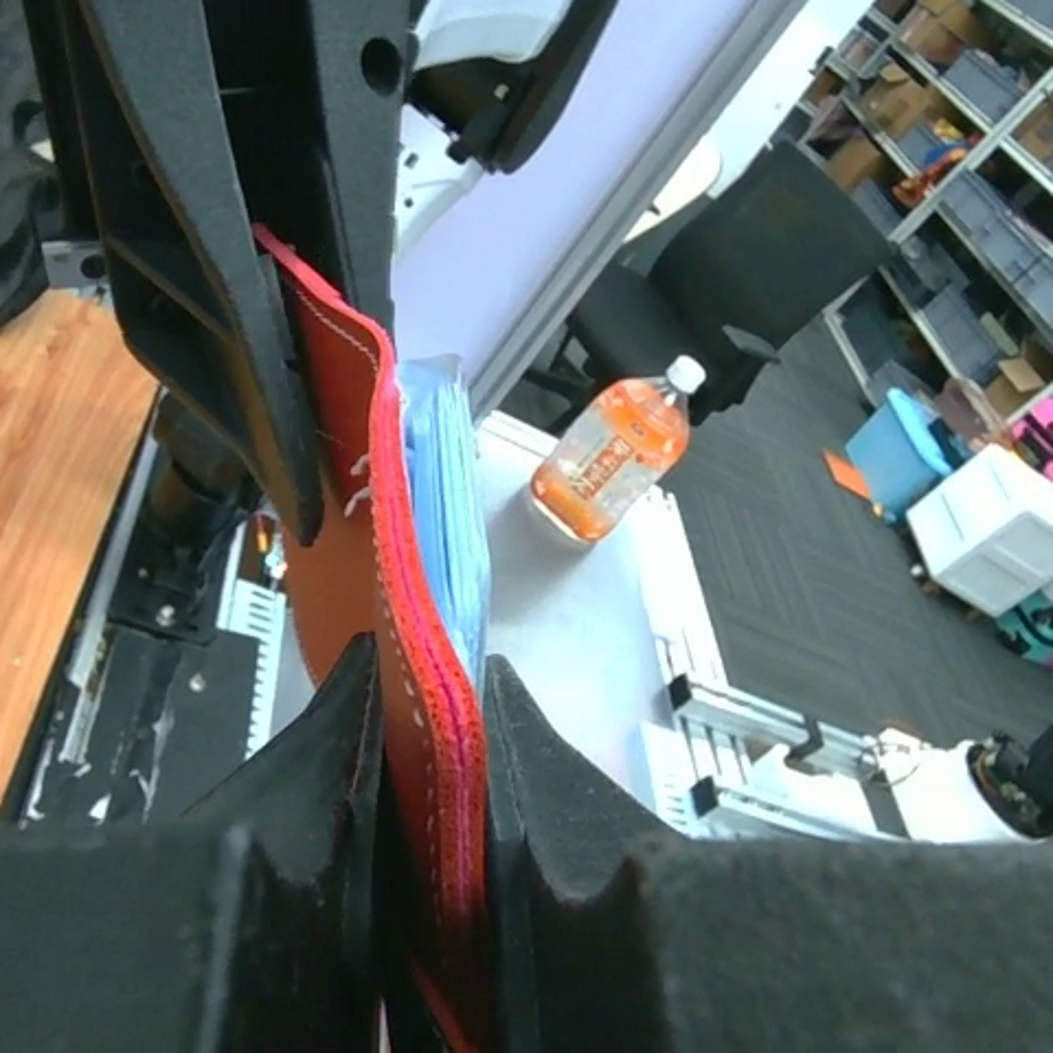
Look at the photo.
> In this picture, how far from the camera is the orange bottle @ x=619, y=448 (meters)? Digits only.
0.88
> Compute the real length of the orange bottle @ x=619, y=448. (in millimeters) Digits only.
206
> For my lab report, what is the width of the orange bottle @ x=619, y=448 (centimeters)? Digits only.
9
